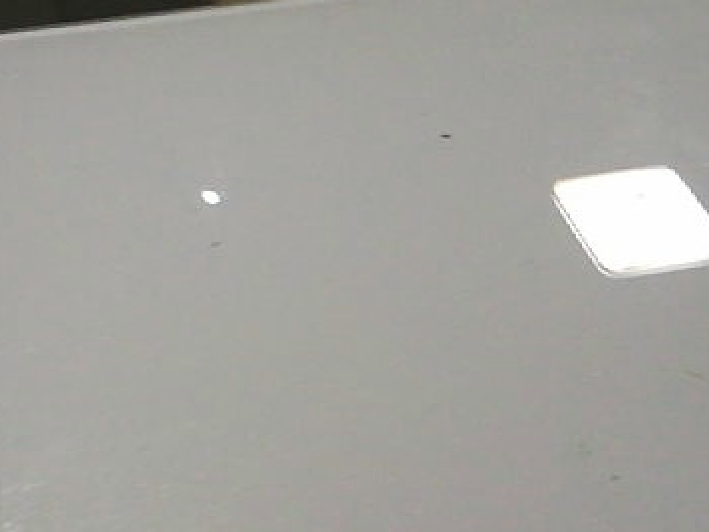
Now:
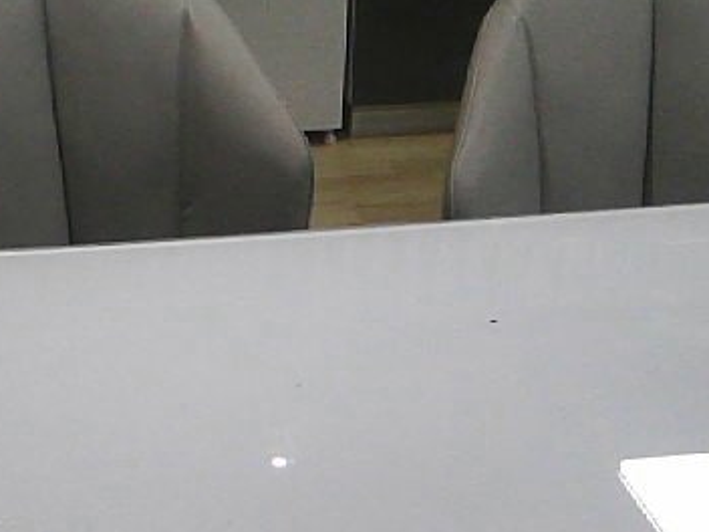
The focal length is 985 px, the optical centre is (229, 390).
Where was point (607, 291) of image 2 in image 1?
[582, 90]
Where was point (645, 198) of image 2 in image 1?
out of view
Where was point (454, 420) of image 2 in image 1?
[404, 285]
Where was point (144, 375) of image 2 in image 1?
[29, 238]
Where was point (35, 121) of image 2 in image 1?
out of view
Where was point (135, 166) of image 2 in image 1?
out of view
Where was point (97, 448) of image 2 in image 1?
out of view
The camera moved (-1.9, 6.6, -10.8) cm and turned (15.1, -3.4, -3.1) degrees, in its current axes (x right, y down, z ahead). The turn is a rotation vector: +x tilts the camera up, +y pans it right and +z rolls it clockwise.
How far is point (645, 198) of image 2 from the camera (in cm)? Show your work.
Same point in image 1: out of view, so can't triangulate
Depth: about 106.1 cm
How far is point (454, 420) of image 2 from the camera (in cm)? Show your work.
Same point in image 1: (404, 285)
Lens distortion: small
Corrected for the turn = (404, 285) rotated by (-15.1, 3.4, 3.1) degrees = (465, 558)
Shift in y = 558 - 420 = 138 px
Pixels from centre = 558 - 390 = 168 px
Depth = (focal length * move down - pixels from centre * move ahead) / shift = (985 * 6.6 - 168 * (-10.8)) / 138 = (6501 - (-1814.4)) / 138 = 8315.4 / 138 = 60.3 cm
